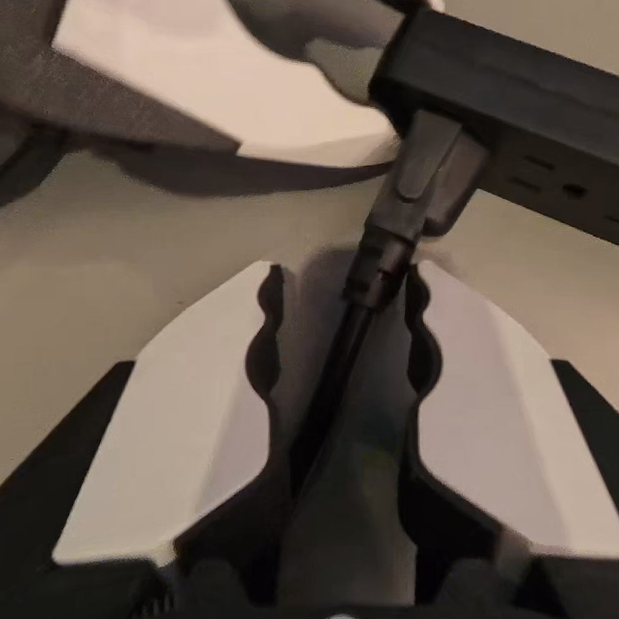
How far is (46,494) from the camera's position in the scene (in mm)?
74

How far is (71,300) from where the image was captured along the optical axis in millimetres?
162

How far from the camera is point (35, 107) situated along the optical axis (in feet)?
0.321

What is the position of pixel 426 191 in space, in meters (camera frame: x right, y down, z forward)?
(0.032, -0.031, 0.128)

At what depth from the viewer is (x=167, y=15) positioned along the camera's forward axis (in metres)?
0.104

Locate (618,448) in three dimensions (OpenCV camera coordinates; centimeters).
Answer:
(4.8, 2.1, 7.3)

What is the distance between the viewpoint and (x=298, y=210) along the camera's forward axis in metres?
0.160

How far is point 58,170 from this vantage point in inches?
6.81

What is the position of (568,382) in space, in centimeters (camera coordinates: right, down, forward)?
(4.7, 1.3, 8.6)

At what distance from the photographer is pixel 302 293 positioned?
0.154 metres

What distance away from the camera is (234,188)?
6.47 inches

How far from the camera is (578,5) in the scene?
0.165 m
